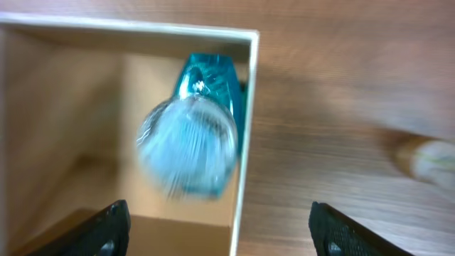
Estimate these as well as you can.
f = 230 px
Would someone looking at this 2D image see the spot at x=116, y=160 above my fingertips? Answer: yes
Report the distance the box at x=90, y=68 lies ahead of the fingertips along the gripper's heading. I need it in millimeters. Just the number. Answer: 177
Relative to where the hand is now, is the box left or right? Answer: left
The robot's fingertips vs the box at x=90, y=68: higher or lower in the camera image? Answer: lower
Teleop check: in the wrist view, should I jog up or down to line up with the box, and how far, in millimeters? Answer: up by 26
